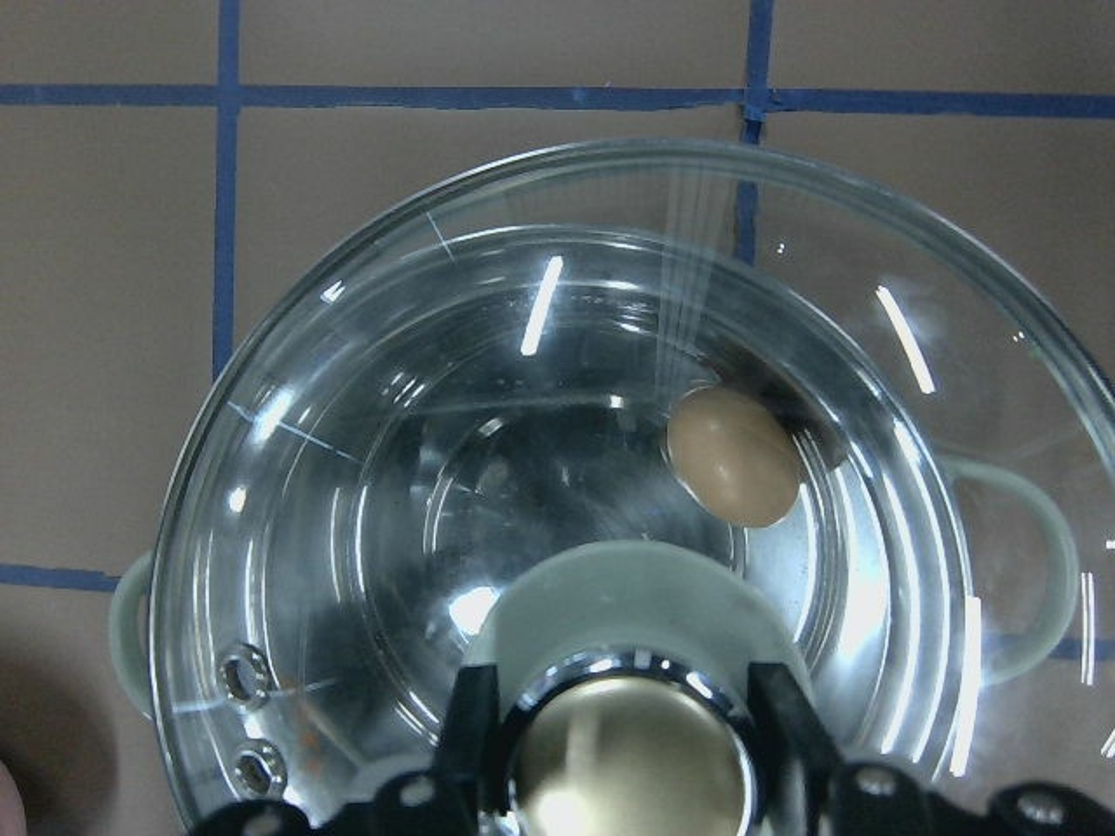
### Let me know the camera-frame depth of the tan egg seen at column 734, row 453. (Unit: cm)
around 29.5 centimetres

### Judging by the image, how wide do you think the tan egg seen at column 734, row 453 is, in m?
around 0.055 metres

